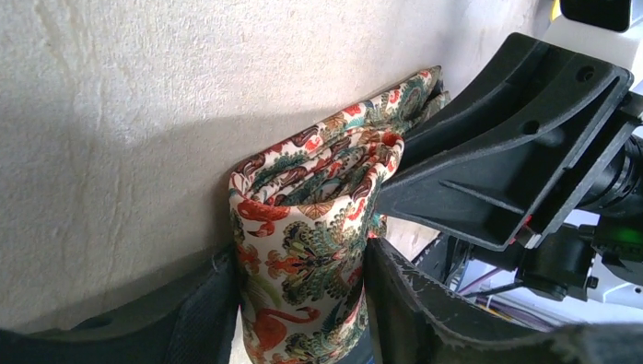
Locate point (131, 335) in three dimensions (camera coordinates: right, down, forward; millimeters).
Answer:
(-31, 25, 65)

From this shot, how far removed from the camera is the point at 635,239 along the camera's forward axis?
0.26 metres

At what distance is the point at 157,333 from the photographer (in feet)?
0.23

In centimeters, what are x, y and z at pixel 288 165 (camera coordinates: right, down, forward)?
(-1.3, -0.6, 15.4)

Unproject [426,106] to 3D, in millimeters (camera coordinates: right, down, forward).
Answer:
(65, -47, 246)

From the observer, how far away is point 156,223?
0.12 m

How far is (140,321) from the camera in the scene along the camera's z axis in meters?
0.08

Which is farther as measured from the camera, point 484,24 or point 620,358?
point 484,24

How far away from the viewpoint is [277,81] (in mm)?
142

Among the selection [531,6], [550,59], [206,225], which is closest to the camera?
[206,225]

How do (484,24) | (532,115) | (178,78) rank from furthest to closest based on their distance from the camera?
(484,24) → (532,115) → (178,78)

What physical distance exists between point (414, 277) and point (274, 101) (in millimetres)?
79

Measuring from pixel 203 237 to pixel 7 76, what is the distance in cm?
7.2

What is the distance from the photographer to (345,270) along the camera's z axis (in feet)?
0.42

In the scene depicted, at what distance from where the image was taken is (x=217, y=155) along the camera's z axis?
129mm

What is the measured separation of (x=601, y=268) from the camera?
1.377ft

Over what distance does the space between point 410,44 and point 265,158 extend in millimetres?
127

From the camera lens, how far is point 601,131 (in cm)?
18.5

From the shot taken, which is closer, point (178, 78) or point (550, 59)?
point (178, 78)

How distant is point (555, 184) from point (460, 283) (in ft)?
1.24

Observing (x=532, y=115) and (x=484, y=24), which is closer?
(x=532, y=115)

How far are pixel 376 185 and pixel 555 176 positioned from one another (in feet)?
0.33

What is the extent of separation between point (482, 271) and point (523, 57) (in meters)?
0.42
